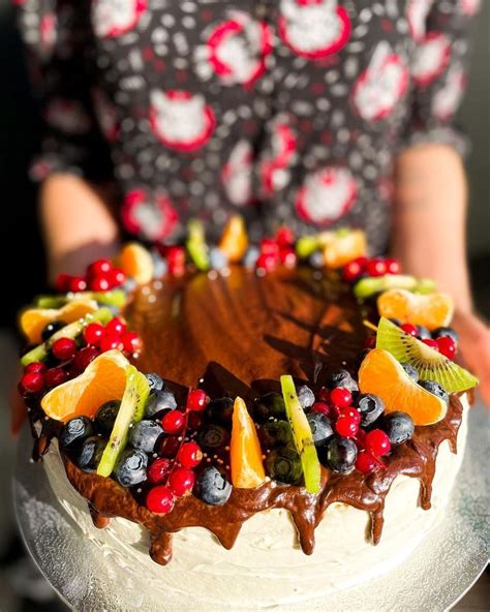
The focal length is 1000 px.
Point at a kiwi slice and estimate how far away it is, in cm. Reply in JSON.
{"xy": [302, 435], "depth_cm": 37.8}
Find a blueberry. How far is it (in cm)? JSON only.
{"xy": [131, 467], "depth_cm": 38.7}
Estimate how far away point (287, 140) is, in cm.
54.5
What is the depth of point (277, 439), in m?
0.393
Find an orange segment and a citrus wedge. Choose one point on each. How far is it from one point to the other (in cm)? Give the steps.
Orange segment: pixel (245, 450), depth ≈ 38.2 cm
Citrus wedge: pixel (398, 389), depth ≈ 40.2 cm
Offset in the image plane ≈ 6.5 cm
Depth offset = 40.2 - 38.2 = 2.0 cm
Straight-line distance = √(offset in the image plane² + depth offset²) = √(6.5² + 2.0²) = 6.8 cm
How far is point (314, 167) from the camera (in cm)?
55.7
